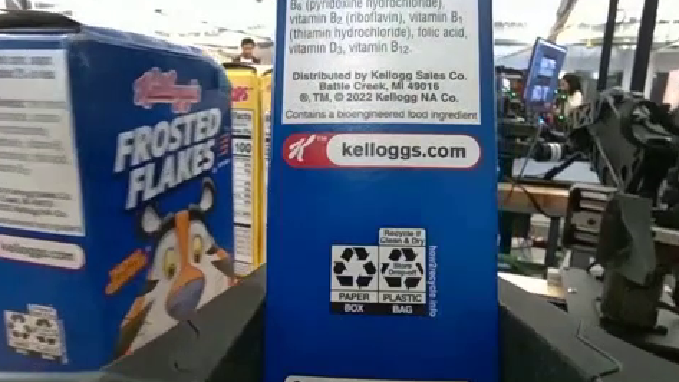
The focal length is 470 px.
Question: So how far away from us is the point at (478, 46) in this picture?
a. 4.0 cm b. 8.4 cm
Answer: b

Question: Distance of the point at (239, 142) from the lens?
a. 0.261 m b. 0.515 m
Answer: a

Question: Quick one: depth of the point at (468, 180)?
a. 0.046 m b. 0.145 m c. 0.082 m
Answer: c

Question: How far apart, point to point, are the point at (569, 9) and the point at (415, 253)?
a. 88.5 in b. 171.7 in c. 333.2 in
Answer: b

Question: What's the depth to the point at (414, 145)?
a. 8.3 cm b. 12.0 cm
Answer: a

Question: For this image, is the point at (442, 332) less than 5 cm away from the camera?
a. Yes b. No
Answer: b

